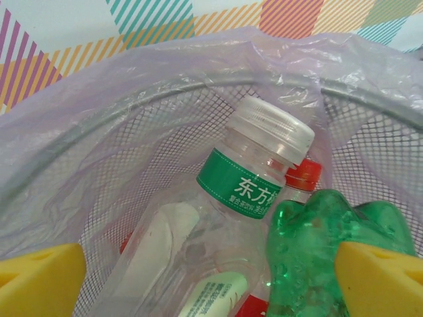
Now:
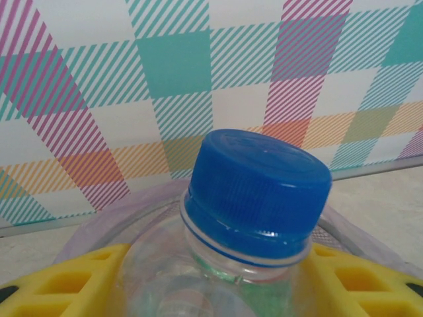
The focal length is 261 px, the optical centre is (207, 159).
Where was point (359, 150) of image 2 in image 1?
[379, 37]
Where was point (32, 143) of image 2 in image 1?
out of view
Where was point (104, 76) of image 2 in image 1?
out of view
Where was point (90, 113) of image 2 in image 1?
out of view
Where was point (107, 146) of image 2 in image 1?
[39, 48]
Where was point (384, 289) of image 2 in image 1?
on the gripper
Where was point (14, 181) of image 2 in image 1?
out of view
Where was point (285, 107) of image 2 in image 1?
out of view
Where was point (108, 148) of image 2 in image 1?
[41, 52]
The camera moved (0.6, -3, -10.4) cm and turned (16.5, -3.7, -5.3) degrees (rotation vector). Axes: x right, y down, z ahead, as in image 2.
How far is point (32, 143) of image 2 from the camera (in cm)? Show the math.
In image 1: out of view, so can't triangulate
Depth by eye ≈ 38.8 cm
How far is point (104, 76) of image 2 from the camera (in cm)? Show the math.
In image 1: out of view, so can't triangulate
Depth by eye ≈ 32.6 cm
